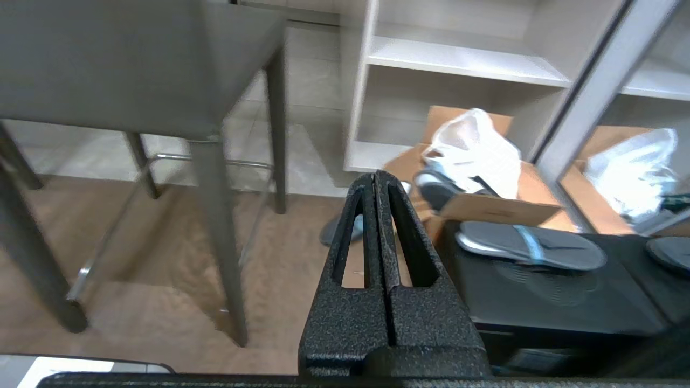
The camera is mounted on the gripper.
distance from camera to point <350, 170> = 1073 mm
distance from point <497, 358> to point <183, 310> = 683 mm
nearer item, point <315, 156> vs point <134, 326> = Point <134, 326>
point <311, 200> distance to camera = 1112 mm
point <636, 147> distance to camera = 942 mm
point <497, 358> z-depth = 654 mm
